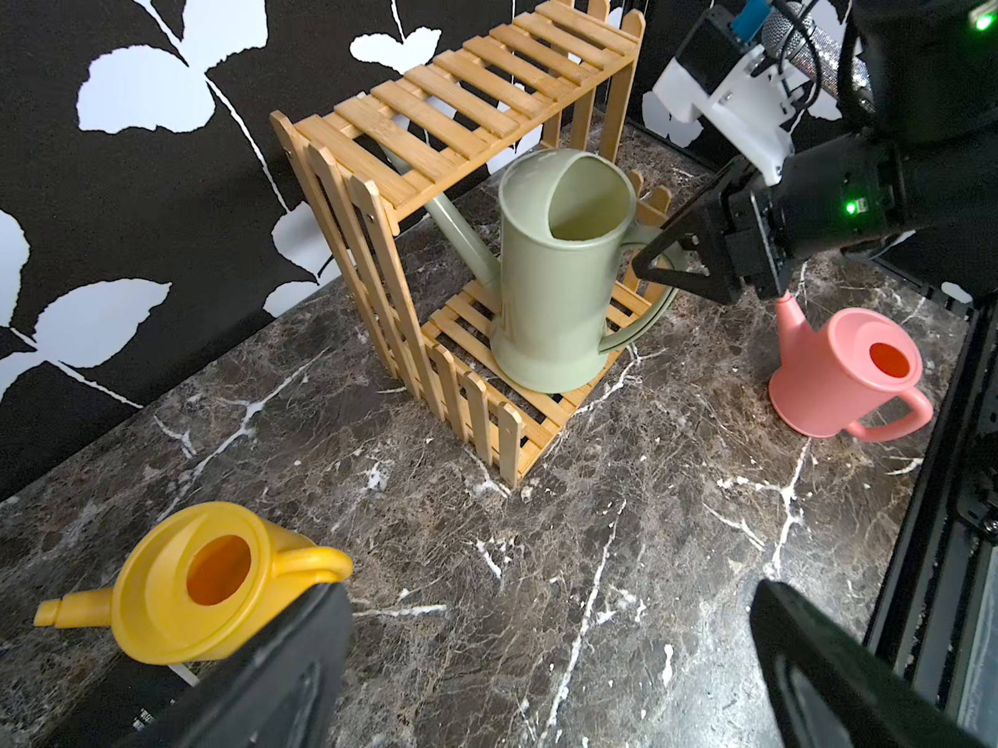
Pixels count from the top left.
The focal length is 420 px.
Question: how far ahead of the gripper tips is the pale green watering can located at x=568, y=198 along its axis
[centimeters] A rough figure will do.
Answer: 34 cm

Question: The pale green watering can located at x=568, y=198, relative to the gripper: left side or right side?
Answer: right

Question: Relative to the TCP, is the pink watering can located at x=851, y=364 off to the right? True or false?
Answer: true

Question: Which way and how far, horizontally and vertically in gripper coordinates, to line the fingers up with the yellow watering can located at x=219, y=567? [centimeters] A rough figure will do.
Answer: left: 24 cm; down: 17 cm

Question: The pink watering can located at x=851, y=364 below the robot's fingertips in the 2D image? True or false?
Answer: false

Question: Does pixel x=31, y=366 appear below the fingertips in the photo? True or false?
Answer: false

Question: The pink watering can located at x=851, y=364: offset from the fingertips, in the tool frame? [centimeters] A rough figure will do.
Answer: right: 30 cm; down: 10 cm; forward: 31 cm

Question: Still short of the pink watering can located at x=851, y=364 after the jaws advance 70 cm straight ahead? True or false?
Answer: false

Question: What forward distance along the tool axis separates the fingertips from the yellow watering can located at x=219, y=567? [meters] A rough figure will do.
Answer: 0.15 m

